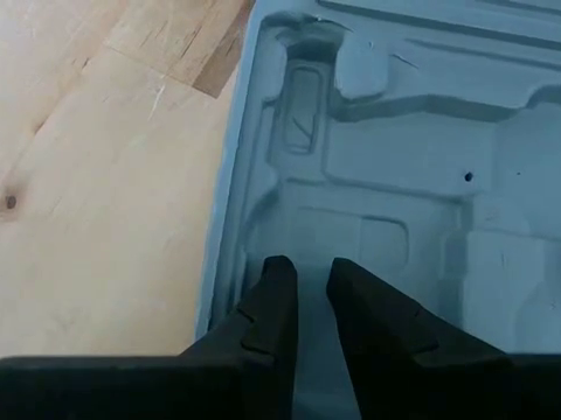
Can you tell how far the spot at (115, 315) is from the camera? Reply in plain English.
It's 10.7 centimeters away.

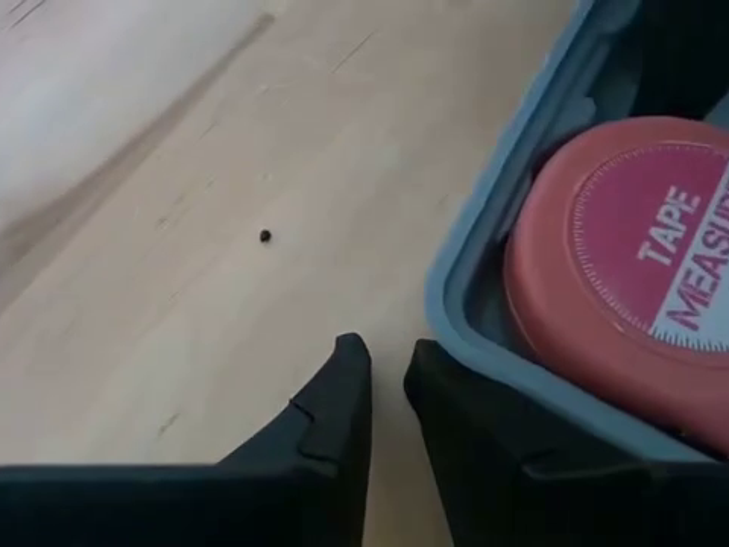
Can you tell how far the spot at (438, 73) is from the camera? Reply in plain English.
It's 12.7 centimeters away.

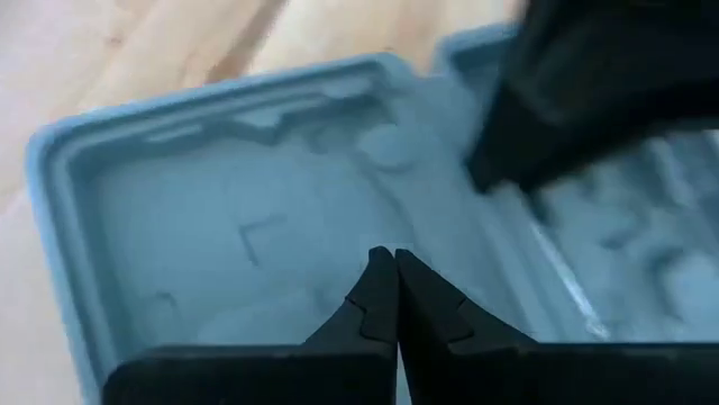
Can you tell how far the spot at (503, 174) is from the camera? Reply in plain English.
It's 12.5 centimeters away.

